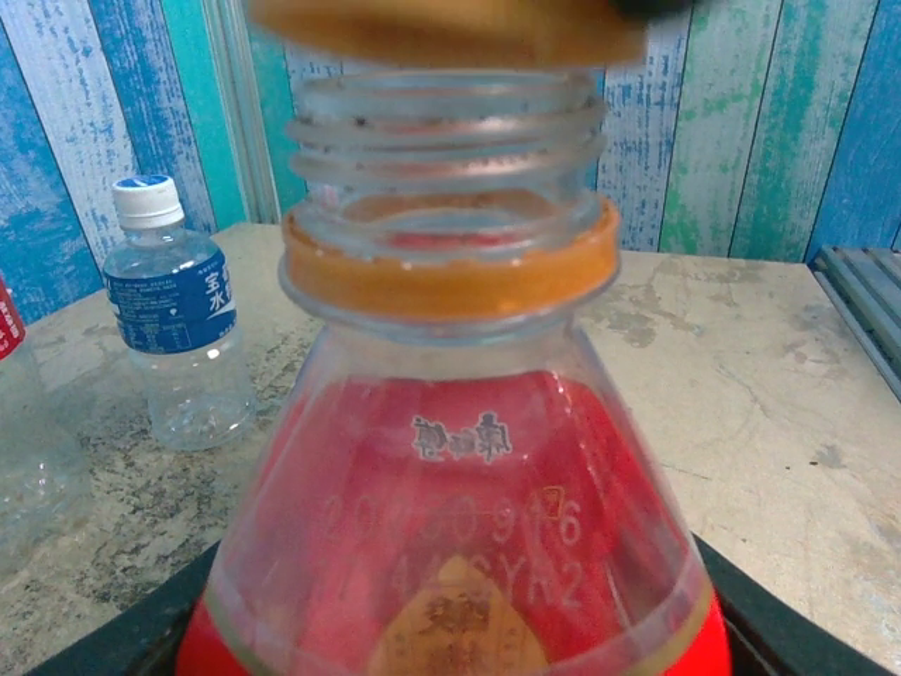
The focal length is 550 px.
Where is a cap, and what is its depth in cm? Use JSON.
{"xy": [145, 200], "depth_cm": 27.8}
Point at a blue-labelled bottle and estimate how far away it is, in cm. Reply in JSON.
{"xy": [166, 280], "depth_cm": 28.7}
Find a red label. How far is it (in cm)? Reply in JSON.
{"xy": [10, 323], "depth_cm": 23.8}
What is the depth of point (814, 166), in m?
0.586
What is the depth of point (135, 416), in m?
0.374
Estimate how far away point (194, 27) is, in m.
0.674
